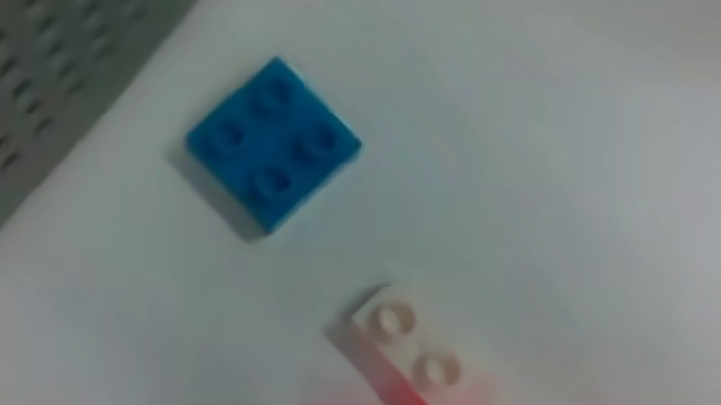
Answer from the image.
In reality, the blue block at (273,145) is 0.031 m wide.
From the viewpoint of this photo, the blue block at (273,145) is 0.228 m away.
